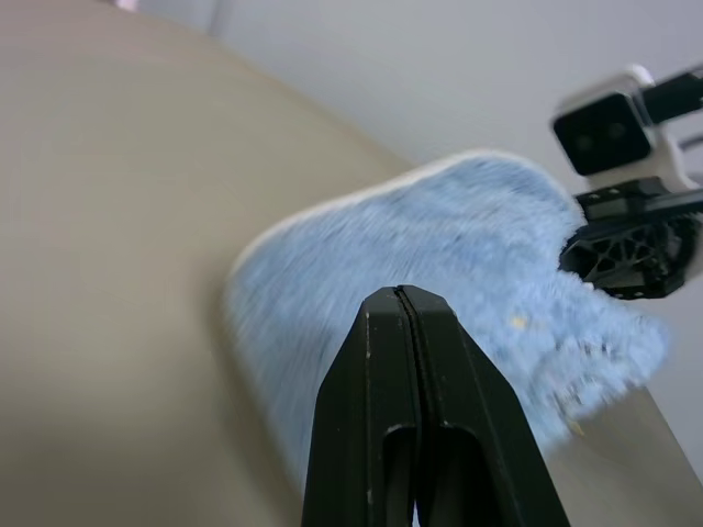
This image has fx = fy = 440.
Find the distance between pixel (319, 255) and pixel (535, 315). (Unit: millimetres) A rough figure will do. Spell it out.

Seventy millimetres

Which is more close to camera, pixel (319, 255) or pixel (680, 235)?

Pixel (319, 255)

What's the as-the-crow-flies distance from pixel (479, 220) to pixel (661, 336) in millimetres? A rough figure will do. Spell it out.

Sixty-nine millimetres

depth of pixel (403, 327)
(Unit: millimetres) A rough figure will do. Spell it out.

Seventy-four millimetres

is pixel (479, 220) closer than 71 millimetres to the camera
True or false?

False

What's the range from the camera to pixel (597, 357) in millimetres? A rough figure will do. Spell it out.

One hundred twenty-nine millimetres

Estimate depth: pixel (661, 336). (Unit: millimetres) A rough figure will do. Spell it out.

One hundred thirty-eight millimetres

